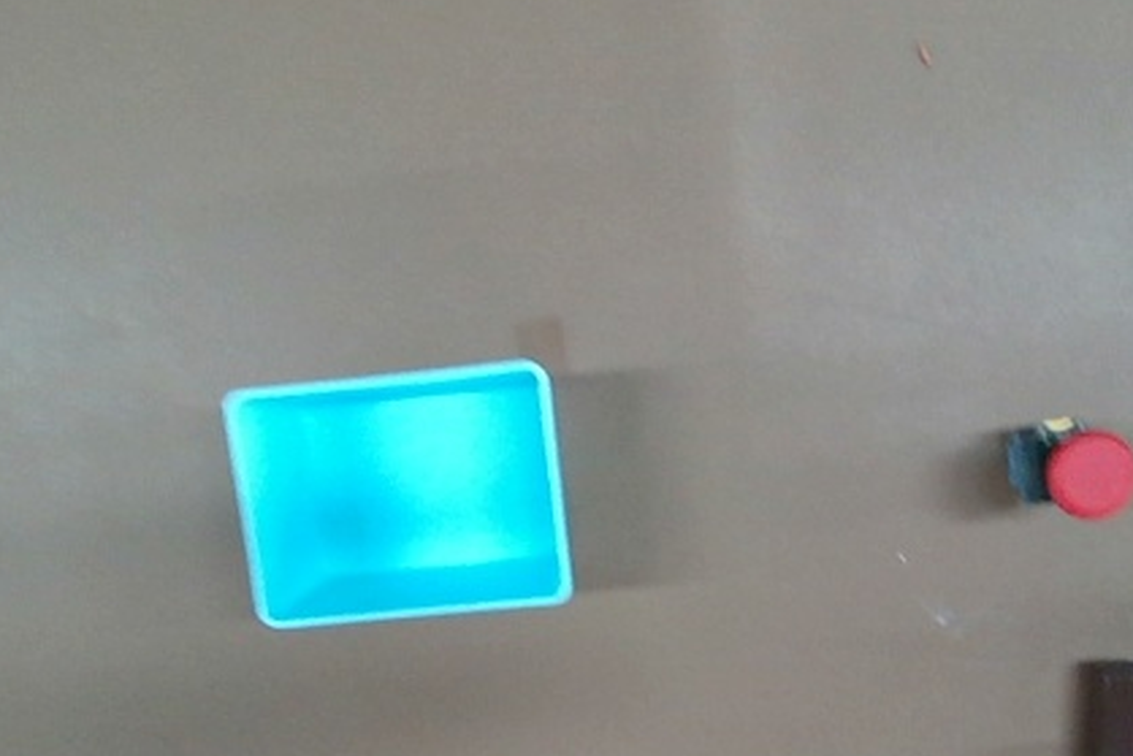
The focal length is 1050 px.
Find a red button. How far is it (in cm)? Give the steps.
Pixel: (1090, 472)
Edges: (1093, 432), (1093, 518)
Span in the image = 518 - 432 = 86 px
Actual span ≈ 3.8 cm
Depth = focal length · actual span / span in the image = 1050 · 3.8 / 86 = 46.4 cm
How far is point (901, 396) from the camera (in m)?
0.53
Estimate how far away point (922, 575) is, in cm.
54.0
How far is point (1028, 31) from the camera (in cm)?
49.5
